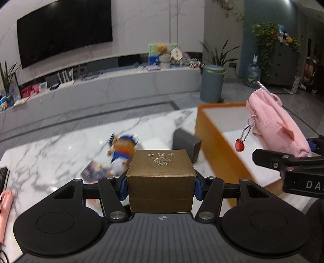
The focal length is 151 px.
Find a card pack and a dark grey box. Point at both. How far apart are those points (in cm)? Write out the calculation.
Card pack: at (95, 171), depth ≈ 33.3 cm
Dark grey box: at (187, 141), depth ≈ 34.3 cm
Difference in the image plane ≈ 23.2 cm
Depth difference = 34.3 - 33.3 = 1.0 cm
Distance = √(difference in the image plane² + depth difference²) = √(23.2² + 1.0²) = 23.2 cm
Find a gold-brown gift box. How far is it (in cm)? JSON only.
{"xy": [160, 178], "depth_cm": 10.8}
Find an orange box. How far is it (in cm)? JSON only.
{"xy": [218, 139], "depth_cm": 30.8}
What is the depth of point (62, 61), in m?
1.291
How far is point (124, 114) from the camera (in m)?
1.305
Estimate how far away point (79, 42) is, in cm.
117.0
